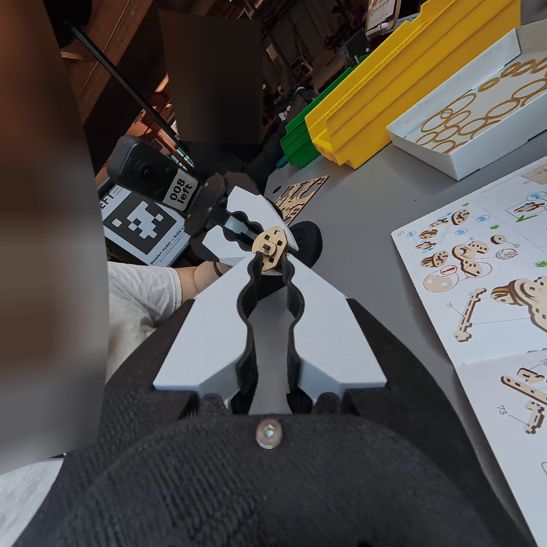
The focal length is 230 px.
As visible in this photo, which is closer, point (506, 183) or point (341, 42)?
point (506, 183)

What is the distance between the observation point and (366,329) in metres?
0.081

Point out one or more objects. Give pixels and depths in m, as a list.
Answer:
- white tray (461,159): 0.223 m
- green bin (296,139): 0.635 m
- cut wooden sheet (298,195): 0.520 m
- plate (276,236): 0.153 m

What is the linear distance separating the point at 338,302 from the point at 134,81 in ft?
19.285

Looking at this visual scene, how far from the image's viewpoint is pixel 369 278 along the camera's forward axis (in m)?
0.235

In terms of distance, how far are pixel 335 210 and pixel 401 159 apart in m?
0.114

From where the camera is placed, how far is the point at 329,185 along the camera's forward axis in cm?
45.4

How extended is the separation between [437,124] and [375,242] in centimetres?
22.2

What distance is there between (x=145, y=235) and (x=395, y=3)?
1091 millimetres

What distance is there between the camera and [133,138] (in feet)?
0.640

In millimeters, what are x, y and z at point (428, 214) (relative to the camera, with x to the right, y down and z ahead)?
(159, -61, 235)

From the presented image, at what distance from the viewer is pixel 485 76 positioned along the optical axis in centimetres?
31.6

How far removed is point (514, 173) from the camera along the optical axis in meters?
0.199

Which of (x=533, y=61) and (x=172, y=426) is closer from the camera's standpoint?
(x=172, y=426)

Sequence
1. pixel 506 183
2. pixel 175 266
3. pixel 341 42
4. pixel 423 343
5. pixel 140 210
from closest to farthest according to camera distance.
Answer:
1. pixel 423 343
2. pixel 506 183
3. pixel 140 210
4. pixel 175 266
5. pixel 341 42

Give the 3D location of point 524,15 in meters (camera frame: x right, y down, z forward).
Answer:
(0.392, -0.403, 0.358)

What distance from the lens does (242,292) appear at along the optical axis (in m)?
0.099

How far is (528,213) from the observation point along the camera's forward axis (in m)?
0.164
